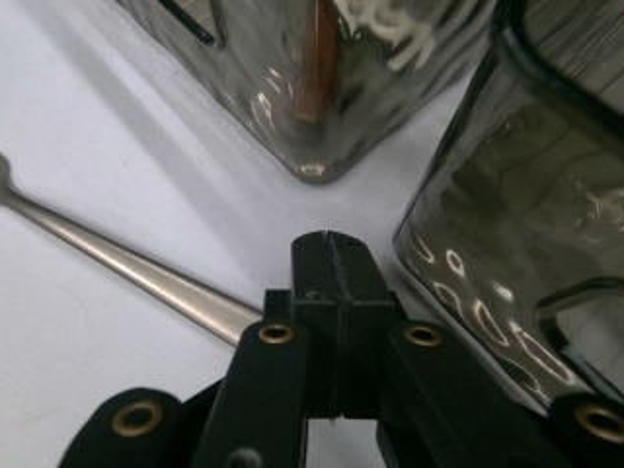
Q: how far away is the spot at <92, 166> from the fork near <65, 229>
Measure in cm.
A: Approximately 2.2cm.
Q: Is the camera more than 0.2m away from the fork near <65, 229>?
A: No.
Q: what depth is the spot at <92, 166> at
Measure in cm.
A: Approximately 13.1cm.
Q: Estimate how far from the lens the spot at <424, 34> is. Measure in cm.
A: Approximately 9.9cm.
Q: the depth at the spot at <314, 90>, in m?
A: Approximately 0.092m.
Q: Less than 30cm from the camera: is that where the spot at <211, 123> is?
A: Yes.
